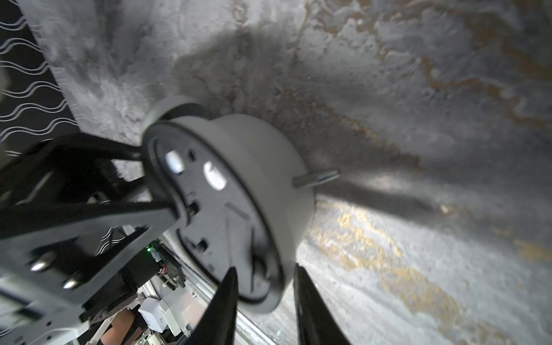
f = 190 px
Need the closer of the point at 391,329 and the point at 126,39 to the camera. the point at 391,329
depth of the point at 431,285 10 cm
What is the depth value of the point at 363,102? 9 cm
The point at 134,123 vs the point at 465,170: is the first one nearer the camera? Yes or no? no
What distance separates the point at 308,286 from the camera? 8 cm
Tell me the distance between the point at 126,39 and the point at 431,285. 29 cm
